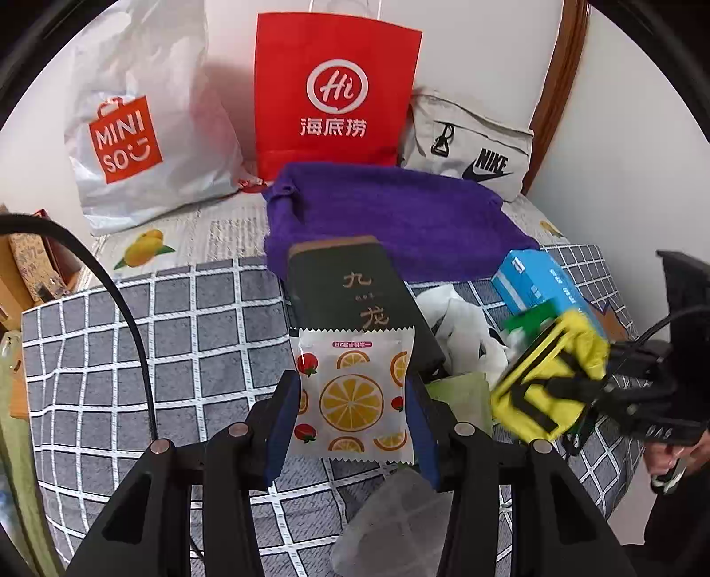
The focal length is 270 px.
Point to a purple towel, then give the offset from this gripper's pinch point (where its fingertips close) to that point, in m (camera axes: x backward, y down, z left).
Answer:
[391, 222], offset (-0.211, -0.146, -0.054)

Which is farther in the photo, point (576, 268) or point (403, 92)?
point (576, 268)

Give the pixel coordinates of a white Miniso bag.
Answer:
(142, 120)

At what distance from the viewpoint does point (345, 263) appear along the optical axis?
0.20 meters

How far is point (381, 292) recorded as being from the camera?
0.19 metres

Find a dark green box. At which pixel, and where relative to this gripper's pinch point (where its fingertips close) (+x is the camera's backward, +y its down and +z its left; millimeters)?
(346, 293), offset (-51, -44, 2)

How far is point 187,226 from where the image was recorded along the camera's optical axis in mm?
295

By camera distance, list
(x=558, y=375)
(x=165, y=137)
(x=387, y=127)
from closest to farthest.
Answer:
(x=558, y=375), (x=165, y=137), (x=387, y=127)

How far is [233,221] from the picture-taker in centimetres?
31.1

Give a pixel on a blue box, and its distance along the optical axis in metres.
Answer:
(542,284), 0.240 metres

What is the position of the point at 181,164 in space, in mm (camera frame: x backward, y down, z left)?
(-246, -170, 200)

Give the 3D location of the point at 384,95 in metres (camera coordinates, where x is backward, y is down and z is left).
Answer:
(-0.305, -0.308, -0.050)

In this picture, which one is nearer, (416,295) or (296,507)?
(296,507)

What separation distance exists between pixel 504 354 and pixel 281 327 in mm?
185

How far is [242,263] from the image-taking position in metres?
0.25

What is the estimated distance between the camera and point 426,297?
24.1cm

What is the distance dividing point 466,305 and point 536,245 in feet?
0.66

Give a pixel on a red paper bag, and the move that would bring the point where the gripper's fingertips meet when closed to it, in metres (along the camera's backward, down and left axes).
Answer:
[333,93], offset (-0.161, -0.330, 0.023)

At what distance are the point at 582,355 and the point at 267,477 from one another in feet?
0.62

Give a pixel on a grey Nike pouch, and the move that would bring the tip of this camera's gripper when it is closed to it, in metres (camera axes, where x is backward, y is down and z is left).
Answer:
(471, 147), offset (-0.257, -0.319, -0.214)

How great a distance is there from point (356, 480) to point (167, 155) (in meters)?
0.36

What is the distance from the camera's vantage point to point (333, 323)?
16.7 cm

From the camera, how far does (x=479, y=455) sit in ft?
0.20
